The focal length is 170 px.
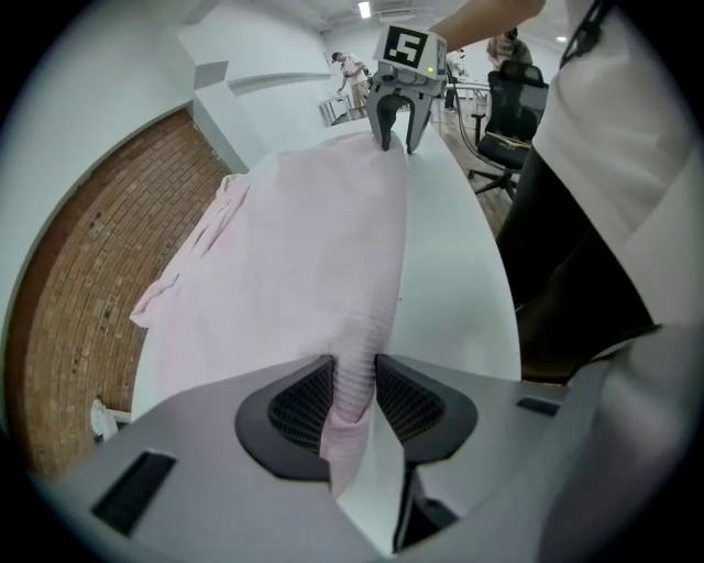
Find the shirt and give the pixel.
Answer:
(308, 265)

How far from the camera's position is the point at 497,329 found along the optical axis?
0.089 m

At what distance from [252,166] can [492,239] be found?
6.115ft

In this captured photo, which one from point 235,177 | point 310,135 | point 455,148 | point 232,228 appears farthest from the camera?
point 455,148

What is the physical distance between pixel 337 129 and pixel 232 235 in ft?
1.663

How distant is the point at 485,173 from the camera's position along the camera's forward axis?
1.082 metres

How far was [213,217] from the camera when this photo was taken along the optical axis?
322mm

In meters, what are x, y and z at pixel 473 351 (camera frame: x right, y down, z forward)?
(0.087, 0.054, 0.097)

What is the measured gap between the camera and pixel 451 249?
0.422 feet

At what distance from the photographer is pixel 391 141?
0.798 ft

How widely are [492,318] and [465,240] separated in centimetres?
7.1

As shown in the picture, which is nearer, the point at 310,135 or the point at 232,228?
the point at 232,228

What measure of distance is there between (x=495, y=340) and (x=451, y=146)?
257.2 centimetres

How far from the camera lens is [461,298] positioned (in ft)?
0.354

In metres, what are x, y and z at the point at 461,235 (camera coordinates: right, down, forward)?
(0.098, -0.036, 0.132)

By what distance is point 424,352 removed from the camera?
0.376 feet

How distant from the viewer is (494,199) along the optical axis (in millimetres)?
1066

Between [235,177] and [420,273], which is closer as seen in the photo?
[420,273]
